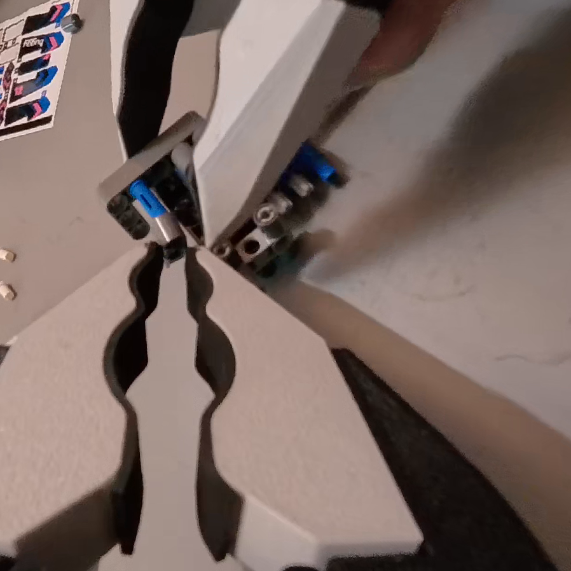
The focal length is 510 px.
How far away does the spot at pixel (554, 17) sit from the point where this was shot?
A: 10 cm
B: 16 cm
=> B: 16 cm
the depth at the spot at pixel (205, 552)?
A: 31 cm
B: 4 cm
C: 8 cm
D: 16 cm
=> D: 16 cm
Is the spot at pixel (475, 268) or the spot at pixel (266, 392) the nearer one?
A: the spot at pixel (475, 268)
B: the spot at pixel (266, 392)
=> B: the spot at pixel (266, 392)
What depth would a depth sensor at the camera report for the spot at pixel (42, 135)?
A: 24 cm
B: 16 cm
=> A: 24 cm
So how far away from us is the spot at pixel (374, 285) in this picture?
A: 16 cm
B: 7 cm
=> A: 16 cm
